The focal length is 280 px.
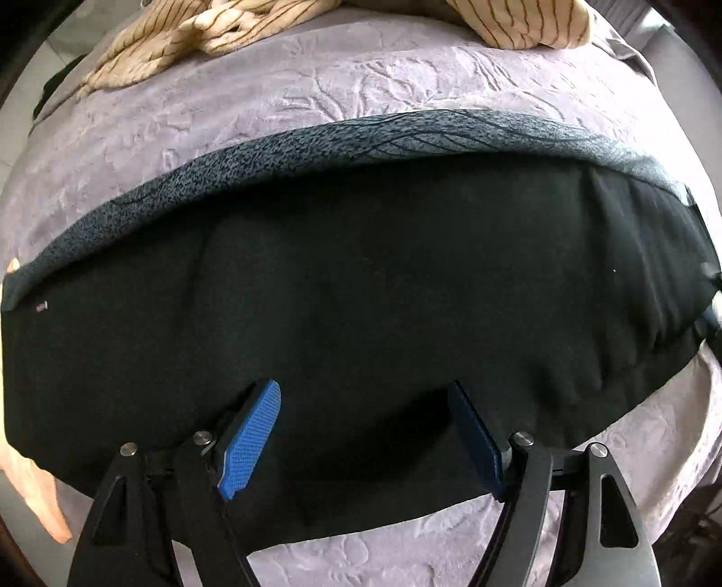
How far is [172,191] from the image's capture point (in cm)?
10.9

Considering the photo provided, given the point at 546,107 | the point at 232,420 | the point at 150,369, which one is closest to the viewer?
the point at 232,420

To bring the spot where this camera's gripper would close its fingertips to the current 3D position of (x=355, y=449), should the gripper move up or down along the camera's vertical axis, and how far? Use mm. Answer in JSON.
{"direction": "down", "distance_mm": 27}

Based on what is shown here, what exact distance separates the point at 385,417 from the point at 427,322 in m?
0.045

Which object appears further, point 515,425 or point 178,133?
point 178,133

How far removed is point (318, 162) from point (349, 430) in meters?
0.118

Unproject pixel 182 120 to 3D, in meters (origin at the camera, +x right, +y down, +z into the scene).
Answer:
(-0.133, -0.137, 0.138)

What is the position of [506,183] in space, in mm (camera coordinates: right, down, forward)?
(78, -68, 126)

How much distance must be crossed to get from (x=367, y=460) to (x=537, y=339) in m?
0.099

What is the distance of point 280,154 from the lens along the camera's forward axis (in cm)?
10.8

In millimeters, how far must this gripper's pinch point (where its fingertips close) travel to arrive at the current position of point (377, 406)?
20

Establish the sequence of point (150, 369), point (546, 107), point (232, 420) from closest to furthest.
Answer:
1. point (232, 420)
2. point (150, 369)
3. point (546, 107)

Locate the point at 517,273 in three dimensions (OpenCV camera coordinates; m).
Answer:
(0.076, -0.017, 0.121)

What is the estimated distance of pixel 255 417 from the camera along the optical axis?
90 millimetres

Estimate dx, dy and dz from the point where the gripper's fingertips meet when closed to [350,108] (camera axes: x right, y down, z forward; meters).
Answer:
(-0.007, -0.155, 0.007)

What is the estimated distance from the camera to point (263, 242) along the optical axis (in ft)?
0.396

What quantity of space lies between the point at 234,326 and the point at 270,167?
7.3 cm

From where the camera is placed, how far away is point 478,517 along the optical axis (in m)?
0.106

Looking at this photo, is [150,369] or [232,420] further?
[150,369]

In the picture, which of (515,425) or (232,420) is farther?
(515,425)

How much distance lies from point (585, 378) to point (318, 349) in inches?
5.62

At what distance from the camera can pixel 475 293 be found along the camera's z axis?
119mm

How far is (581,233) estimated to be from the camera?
124 mm

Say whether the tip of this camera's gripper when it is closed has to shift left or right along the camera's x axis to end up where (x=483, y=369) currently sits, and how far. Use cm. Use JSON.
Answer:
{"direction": "right", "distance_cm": 5.5}

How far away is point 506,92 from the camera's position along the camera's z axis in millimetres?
140

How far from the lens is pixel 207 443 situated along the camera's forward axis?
7.1 centimetres

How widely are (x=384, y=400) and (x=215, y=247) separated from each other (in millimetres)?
105
